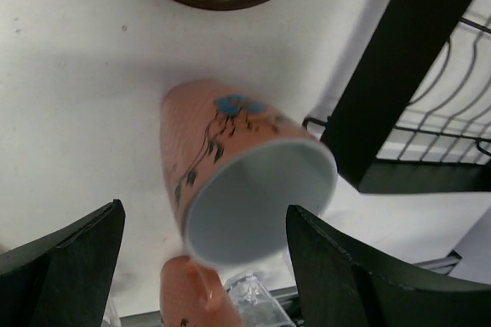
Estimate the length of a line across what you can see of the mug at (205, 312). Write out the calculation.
Physical size: about 6.0 cm
Edges: (162, 318), (235, 309)
Apparent size = sqrt((235 - 162)^2 + (318 - 309)^2) = 74 px
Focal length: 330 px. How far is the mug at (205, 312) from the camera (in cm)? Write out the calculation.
Distance = focal length * physical size / apparent size = 330 * 6.0 / 74 = 26.8 cm
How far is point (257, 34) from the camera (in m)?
0.22
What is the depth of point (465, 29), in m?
0.27
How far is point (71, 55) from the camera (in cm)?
18.3
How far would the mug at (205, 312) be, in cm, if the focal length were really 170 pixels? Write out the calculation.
Distance = focal length * physical size / apparent size = 170 * 6.0 / 74 = 13.8 cm
